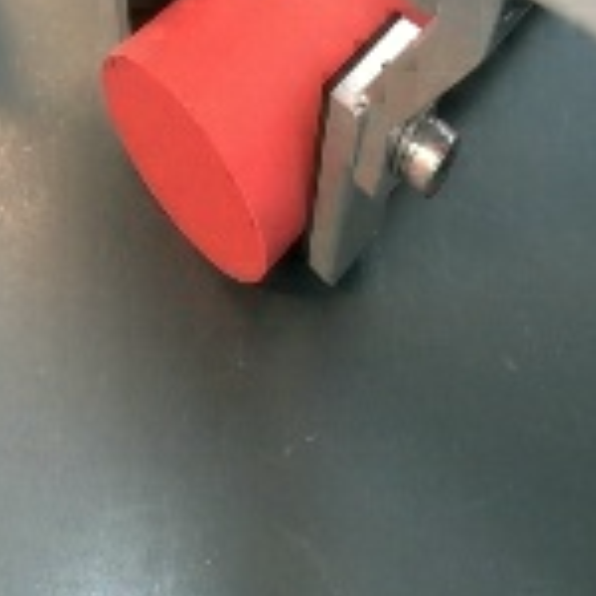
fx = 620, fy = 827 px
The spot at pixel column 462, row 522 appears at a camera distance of 13.0 centimeters.
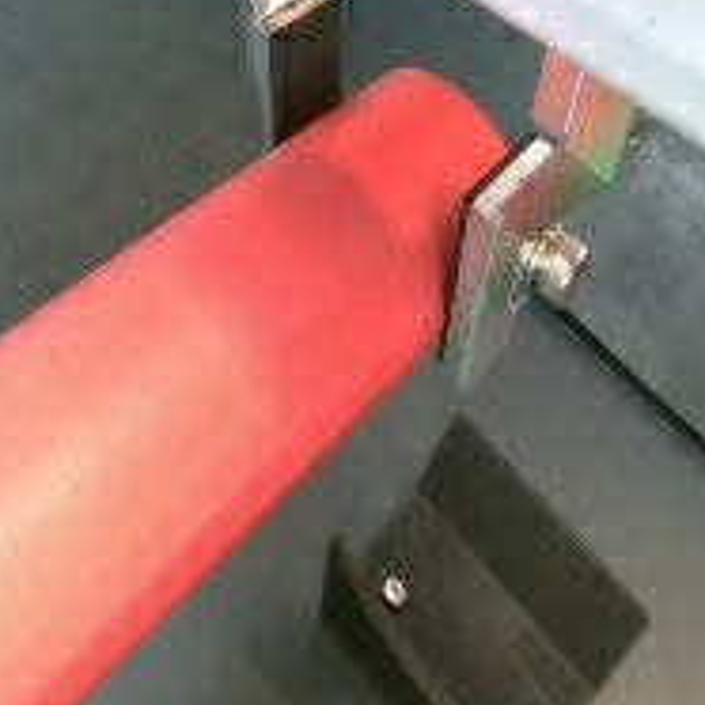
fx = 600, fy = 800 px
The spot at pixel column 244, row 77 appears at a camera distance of 42.4 centimeters.
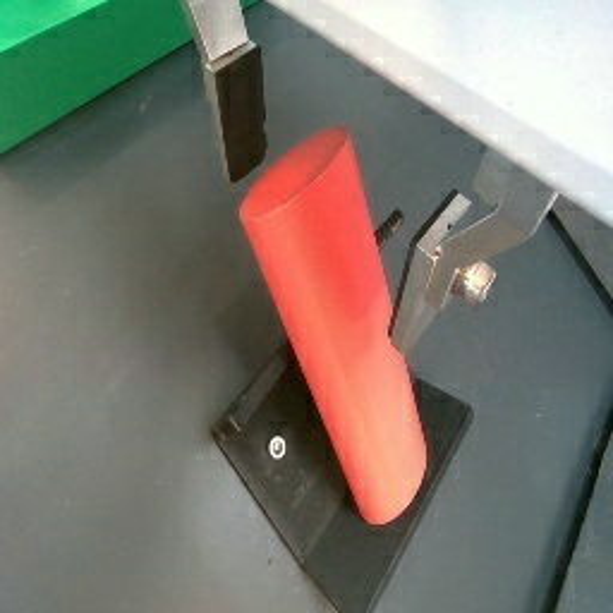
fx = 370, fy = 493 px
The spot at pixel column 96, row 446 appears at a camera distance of 19.5 centimeters.
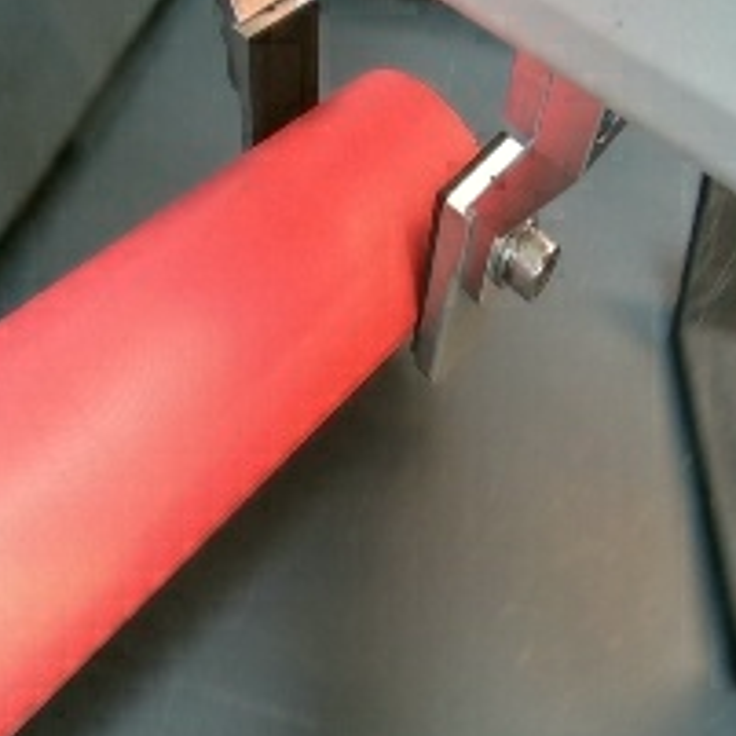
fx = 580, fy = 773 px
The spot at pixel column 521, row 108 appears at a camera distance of 11.8 centimeters.
